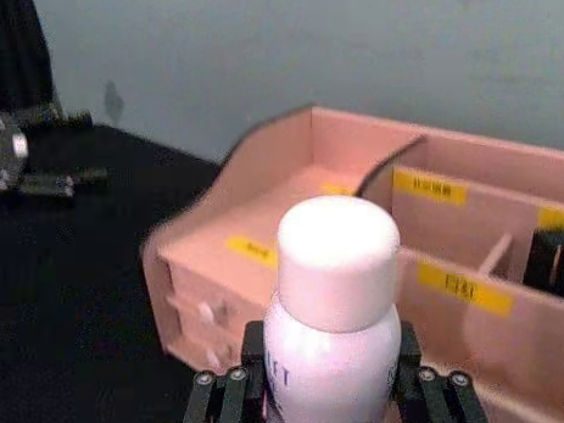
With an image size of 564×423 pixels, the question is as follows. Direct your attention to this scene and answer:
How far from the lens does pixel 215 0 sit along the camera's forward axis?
21.91 inches

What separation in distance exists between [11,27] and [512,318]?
94.4 centimetres

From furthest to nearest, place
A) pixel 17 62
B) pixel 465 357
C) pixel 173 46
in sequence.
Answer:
pixel 17 62 → pixel 173 46 → pixel 465 357

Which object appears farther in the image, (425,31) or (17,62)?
(17,62)

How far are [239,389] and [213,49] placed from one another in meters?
0.527

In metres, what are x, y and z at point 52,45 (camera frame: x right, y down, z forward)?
(-0.421, -0.306, 0.884)

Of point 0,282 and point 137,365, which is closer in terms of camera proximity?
point 137,365

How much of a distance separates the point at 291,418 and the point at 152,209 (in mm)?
450

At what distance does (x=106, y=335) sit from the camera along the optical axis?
37.6 centimetres

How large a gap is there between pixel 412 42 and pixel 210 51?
28.4 centimetres

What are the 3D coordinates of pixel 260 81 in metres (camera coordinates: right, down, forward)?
(-0.025, -0.154, 0.559)

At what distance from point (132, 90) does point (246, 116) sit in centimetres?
26.0

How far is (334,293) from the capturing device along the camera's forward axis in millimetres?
119

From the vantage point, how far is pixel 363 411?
137 millimetres

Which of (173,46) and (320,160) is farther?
(173,46)

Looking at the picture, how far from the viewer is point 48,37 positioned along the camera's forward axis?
886mm

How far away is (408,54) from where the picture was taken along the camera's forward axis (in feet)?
1.371

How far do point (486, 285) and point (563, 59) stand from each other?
208 millimetres

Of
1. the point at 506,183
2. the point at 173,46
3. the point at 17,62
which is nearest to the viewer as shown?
the point at 506,183

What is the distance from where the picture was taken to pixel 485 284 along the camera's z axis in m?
0.236

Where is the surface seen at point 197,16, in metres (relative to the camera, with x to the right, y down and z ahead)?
(-0.104, -0.243, 0.590)

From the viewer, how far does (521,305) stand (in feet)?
0.747

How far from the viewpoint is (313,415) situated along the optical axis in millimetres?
137
